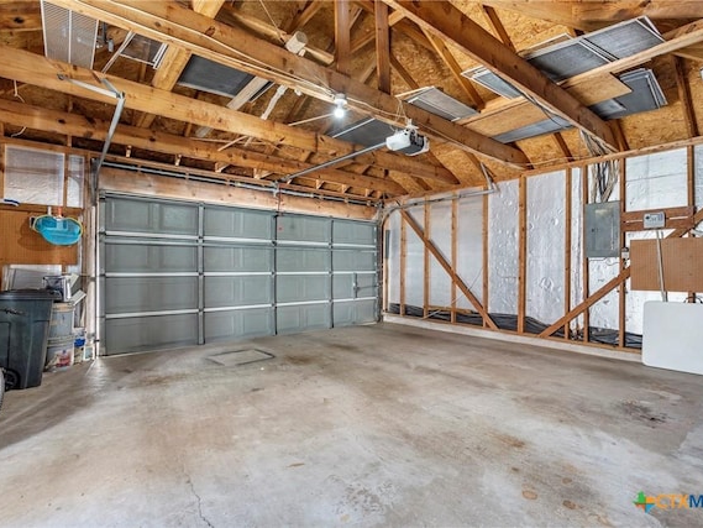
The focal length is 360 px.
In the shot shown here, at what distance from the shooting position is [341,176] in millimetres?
6318

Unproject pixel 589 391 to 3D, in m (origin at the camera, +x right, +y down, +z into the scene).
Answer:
(2.27, 1.22, 3.46)

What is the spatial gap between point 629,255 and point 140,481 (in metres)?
5.73

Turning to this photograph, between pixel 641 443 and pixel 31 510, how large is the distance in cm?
357

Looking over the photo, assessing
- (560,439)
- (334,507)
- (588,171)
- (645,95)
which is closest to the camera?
(334,507)

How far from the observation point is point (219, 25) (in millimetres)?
2359

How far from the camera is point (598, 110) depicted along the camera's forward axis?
4.19 m

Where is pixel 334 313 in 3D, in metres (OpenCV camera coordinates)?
(-0.36, 1.01, 7.26)

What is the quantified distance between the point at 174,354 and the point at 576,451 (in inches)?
182

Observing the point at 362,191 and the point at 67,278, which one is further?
the point at 362,191

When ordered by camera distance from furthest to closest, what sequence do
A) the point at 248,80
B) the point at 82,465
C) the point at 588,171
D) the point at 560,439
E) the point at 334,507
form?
the point at 588,171 → the point at 248,80 → the point at 560,439 → the point at 82,465 → the point at 334,507

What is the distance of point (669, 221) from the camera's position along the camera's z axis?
452 centimetres

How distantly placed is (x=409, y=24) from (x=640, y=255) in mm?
3987

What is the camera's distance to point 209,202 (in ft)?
18.5

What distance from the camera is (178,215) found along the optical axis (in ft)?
17.6

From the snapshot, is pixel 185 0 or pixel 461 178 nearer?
pixel 185 0

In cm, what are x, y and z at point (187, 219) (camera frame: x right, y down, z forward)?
(-254, -68, 543)

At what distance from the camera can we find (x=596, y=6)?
251 centimetres

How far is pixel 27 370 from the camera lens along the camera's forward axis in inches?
131

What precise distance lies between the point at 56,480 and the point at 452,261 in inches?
241

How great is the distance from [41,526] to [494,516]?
2091 millimetres

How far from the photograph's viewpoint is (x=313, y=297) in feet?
22.7

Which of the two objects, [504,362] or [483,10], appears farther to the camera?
[504,362]
